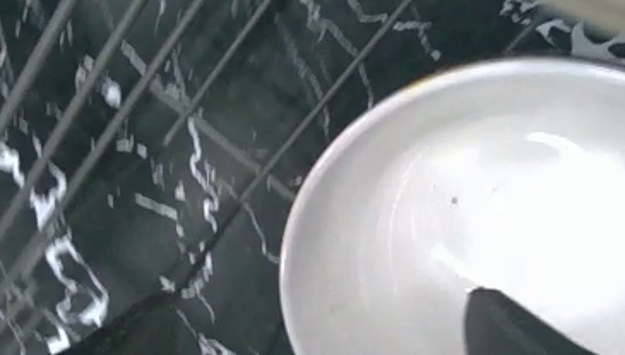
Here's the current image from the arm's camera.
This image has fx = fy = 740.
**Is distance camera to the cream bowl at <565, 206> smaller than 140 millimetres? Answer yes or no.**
no

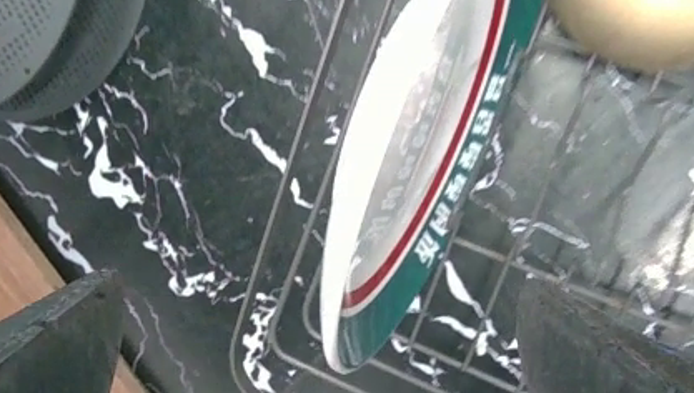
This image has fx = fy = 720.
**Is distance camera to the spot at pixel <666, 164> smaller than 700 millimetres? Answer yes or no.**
yes

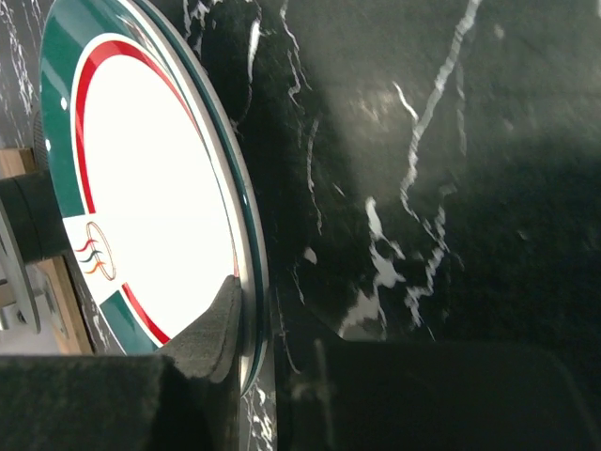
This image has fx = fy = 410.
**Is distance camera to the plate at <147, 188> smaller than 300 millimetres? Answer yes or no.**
yes

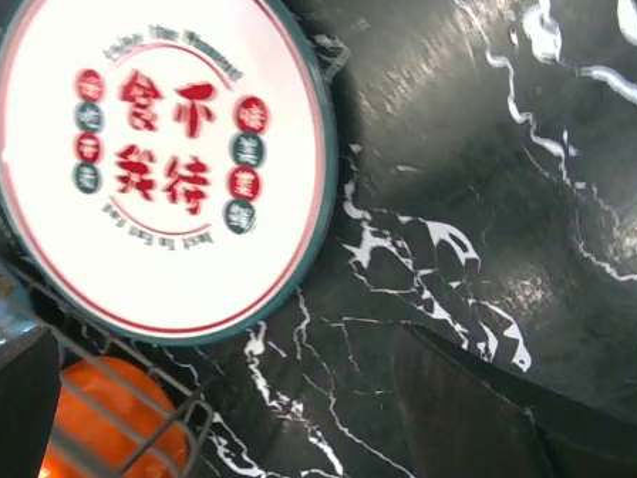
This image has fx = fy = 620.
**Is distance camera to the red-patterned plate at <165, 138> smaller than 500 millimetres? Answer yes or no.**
yes

